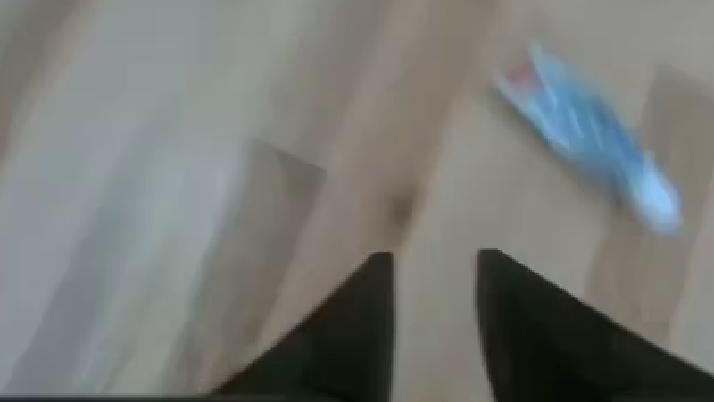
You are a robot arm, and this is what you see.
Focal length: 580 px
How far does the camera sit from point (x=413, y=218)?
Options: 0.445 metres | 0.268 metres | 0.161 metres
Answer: 0.268 metres
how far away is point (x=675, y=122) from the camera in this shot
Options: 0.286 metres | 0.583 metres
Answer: 0.286 metres
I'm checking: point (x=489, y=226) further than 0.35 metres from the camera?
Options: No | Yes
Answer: No
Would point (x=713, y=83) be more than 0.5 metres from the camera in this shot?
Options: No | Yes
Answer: No
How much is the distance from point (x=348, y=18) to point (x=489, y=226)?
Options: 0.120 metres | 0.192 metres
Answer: 0.120 metres
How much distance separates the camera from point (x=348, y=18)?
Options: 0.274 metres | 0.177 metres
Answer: 0.274 metres
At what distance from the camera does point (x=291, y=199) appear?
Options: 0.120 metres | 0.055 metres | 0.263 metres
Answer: 0.263 metres
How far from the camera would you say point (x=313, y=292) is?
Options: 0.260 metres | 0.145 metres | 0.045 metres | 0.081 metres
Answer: 0.260 metres
